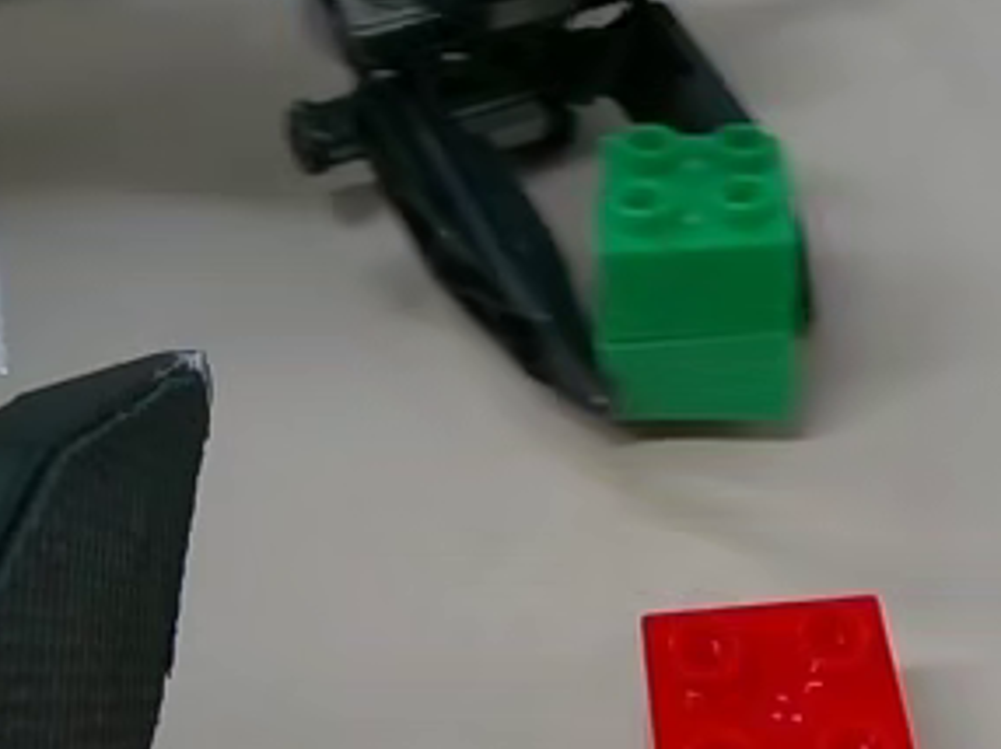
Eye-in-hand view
(1) Before I do anything, I need to know how wide the green cube seen at x=698, y=208 is. Give it in cm.
Solution: Around 3.0 cm, I'd say.
